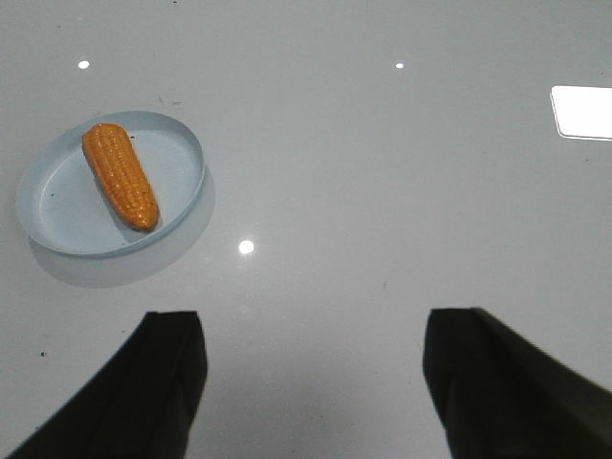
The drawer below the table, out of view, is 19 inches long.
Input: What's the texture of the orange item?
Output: Bumpy, with rows of kernels
Input: How far away from the viewer does the surface at <74, 221> sit? No need to be exact.
Output: 46cm
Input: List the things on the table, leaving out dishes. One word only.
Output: Corn
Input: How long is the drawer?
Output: The drawer is 19 inches long.
Input: The corn at <120, 175> — depth? No need to be exact.
Output: 44cm
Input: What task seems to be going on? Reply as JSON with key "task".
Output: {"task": "unclear, possibly moving food to or from a dish"}
